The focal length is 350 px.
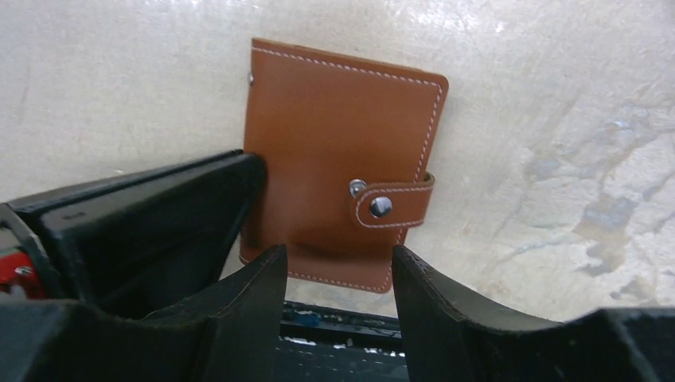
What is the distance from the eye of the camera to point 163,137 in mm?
162

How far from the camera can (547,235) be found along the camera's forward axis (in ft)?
0.58

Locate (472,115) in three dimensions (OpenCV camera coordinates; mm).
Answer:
(57, -36, 153)

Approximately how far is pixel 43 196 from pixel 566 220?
22.2cm

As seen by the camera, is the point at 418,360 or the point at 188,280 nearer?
the point at 418,360

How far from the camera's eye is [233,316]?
74 millimetres

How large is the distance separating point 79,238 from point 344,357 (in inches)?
6.57

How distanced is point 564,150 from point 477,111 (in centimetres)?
4.6

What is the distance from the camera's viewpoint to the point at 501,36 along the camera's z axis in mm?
140

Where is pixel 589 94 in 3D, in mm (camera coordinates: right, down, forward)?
(106, -44, 148)

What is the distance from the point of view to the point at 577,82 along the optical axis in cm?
14.6

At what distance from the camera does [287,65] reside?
0.438 feet

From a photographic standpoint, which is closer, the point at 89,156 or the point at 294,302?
the point at 89,156

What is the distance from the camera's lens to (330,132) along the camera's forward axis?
0.468ft

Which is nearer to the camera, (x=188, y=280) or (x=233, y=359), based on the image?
(x=233, y=359)

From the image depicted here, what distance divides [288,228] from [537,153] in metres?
0.12

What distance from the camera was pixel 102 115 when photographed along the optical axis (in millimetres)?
158

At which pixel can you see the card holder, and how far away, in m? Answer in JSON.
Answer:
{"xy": [342, 135], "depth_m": 0.143}
